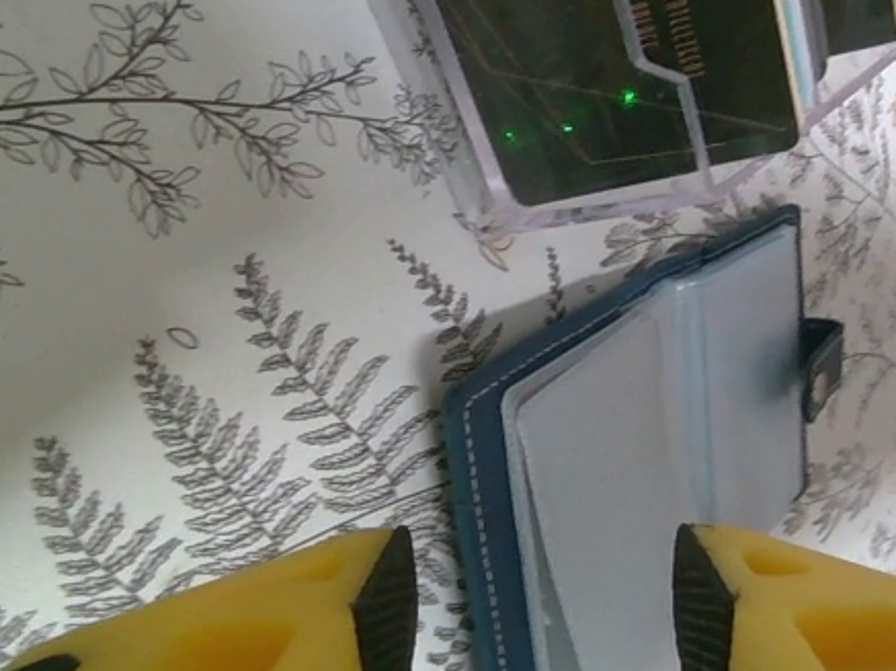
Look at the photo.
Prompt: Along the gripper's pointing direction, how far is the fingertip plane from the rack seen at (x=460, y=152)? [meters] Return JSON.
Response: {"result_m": 0.079}

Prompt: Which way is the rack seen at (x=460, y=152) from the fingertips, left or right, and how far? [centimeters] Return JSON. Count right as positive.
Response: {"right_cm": -1.6}

